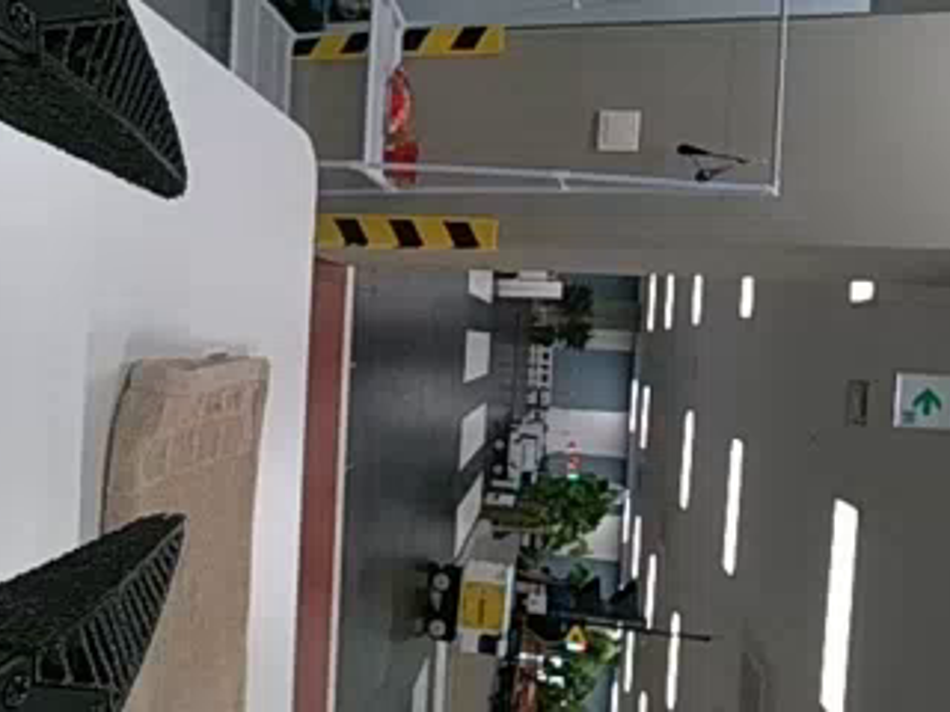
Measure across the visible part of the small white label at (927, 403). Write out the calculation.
Actual size ≈ 22.1 cm
Edges: (927, 375), (927, 428)
Size in the image = 428 - 375 = 53 px
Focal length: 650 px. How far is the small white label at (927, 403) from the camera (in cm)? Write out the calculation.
Distance from the camera = focal length · actual size / size in the image = 650 · 22.1 / 53 = 271.0 cm
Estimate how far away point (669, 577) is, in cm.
917.4
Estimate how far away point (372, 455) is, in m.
3.726
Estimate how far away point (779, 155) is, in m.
1.704
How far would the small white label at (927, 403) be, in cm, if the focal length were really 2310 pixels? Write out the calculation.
Distance from the camera = focal length · actual size / size in the image = 2310 · 22.1 / 53 = 963.2 cm
